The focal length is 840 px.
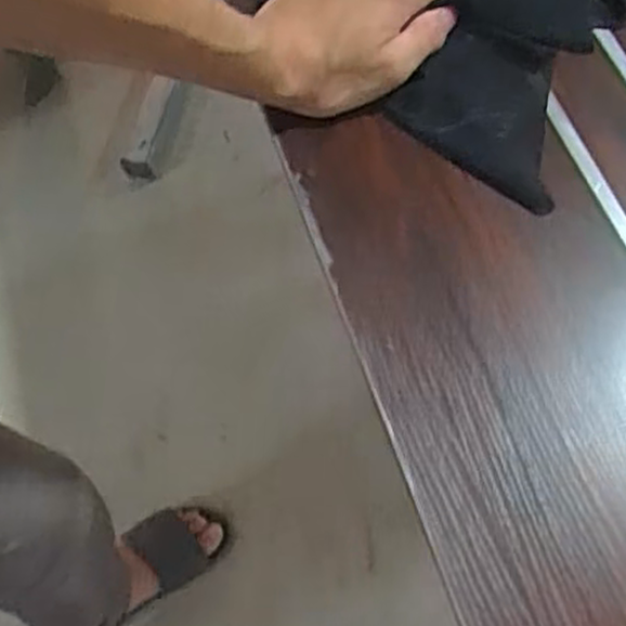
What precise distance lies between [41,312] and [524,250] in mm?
1199

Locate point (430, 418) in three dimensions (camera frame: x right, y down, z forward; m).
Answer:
(0.054, 0.048, 0.387)

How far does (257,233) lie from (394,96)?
1.049m

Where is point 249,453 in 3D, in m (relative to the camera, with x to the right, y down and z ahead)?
(-0.091, 0.204, 1.266)

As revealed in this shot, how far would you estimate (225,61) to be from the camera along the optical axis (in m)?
0.410

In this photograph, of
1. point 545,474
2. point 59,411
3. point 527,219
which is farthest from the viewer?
point 59,411

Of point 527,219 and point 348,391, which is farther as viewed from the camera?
point 348,391

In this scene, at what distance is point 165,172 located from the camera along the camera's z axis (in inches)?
58.83

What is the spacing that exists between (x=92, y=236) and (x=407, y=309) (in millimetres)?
1290

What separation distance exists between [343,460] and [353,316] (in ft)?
2.535

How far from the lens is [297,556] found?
1.180 metres

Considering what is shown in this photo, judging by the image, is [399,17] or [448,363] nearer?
[448,363]

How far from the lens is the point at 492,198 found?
0.430 metres

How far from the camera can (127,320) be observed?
1.414 metres

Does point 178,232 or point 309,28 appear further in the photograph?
point 178,232

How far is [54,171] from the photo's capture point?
1.545m

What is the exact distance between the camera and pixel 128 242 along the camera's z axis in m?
1.587

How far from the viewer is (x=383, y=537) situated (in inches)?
44.90

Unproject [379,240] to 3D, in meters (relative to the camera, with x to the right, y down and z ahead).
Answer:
(0.034, -0.037, 0.431)

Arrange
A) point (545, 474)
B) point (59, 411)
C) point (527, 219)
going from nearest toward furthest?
point (545, 474), point (527, 219), point (59, 411)

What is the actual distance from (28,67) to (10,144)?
144 mm

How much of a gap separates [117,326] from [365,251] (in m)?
1.050

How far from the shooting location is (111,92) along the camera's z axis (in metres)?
1.480
